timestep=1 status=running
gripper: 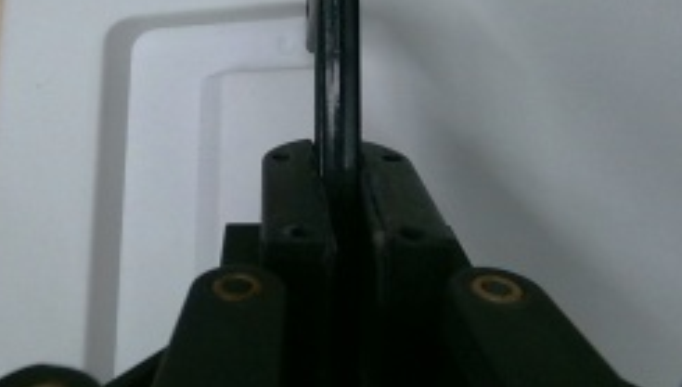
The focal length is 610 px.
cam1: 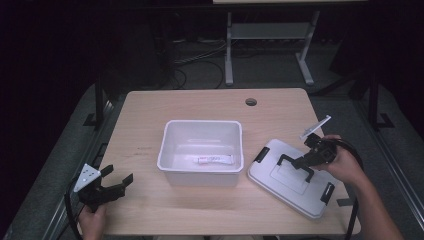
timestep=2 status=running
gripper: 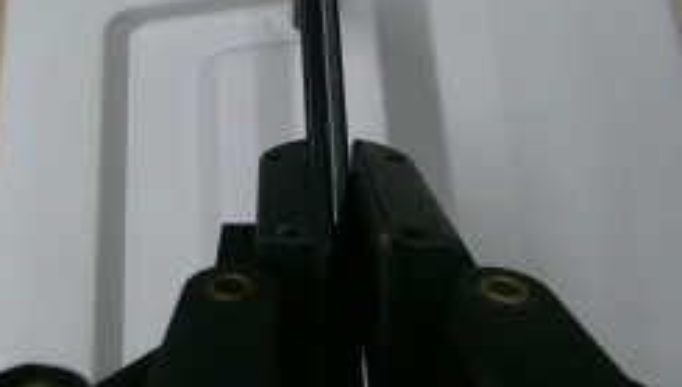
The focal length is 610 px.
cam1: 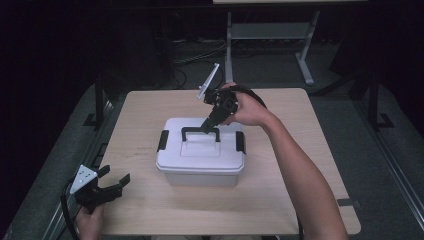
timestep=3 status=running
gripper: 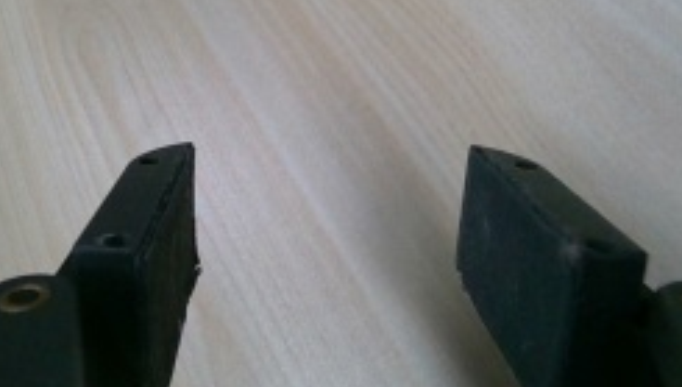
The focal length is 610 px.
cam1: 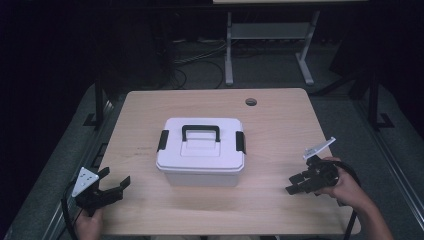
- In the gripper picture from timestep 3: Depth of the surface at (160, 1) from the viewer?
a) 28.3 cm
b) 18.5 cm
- b)
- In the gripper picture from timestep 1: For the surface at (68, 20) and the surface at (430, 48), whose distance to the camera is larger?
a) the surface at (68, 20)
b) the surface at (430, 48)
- a)
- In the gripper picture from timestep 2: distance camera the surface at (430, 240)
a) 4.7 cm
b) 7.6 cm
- b)
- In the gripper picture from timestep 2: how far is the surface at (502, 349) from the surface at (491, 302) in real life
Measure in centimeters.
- 0.8 cm
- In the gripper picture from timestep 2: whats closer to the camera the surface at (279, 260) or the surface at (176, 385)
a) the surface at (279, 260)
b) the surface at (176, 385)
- b)
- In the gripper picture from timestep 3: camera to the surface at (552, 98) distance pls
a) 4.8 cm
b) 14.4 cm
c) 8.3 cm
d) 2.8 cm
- b)
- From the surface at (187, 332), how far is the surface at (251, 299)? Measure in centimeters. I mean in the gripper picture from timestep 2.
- 0.8 cm
